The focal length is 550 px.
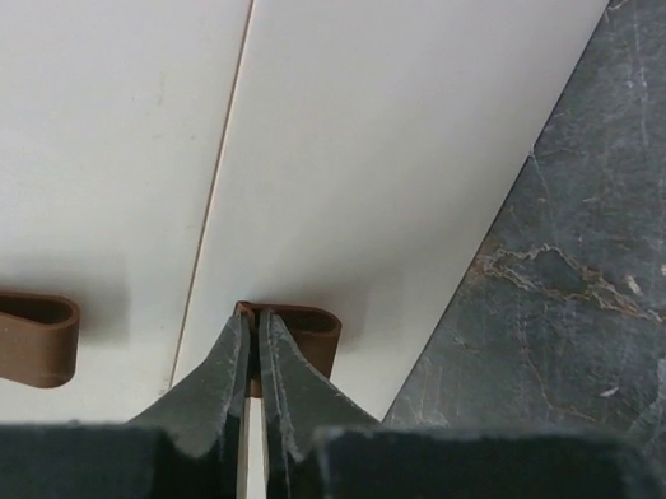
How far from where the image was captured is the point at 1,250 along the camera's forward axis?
117 mm

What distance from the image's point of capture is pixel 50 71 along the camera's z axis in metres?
0.099

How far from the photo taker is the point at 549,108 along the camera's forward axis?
0.136 meters

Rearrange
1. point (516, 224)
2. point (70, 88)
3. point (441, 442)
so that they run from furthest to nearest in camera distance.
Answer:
1. point (516, 224)
2. point (70, 88)
3. point (441, 442)

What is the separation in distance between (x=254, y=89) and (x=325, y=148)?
0.022 metres

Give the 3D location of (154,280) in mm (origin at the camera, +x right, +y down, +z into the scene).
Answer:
(-45, 8, 133)

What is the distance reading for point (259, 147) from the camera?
0.120 meters

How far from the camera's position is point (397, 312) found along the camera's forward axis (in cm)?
16.3

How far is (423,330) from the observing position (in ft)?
0.558

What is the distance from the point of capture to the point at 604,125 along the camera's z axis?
124 mm

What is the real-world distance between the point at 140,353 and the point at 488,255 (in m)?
0.098

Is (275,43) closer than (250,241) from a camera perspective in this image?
Yes

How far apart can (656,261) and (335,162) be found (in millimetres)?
66

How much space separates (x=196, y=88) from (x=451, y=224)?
75 millimetres

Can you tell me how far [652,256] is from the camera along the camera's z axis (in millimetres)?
110

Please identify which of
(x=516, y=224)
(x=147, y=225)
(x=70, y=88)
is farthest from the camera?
(x=516, y=224)

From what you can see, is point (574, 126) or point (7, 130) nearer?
point (7, 130)

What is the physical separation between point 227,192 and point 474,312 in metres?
0.075

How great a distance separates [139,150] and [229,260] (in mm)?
36

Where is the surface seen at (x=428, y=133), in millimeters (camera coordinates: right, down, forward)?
(21, -27, 131)

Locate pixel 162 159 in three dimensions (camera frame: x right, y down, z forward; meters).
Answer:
(-0.037, -0.019, 0.115)

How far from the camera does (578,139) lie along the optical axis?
0.129 meters

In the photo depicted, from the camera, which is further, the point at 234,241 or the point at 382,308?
the point at 382,308
